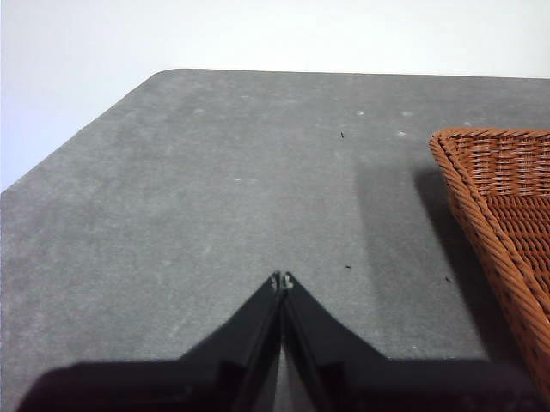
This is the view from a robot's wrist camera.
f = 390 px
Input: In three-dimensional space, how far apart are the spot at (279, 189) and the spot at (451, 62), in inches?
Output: It comes to 19.4 inches.
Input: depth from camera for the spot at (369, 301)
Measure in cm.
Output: 27.2 centimetres.
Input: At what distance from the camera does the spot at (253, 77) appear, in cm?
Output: It's about 69.7 centimetres away.
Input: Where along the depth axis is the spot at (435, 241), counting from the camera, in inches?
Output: 12.8 inches, roughly.
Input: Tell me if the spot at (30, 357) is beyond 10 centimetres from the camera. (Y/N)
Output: Y.
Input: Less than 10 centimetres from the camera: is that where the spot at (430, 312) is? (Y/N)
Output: N.
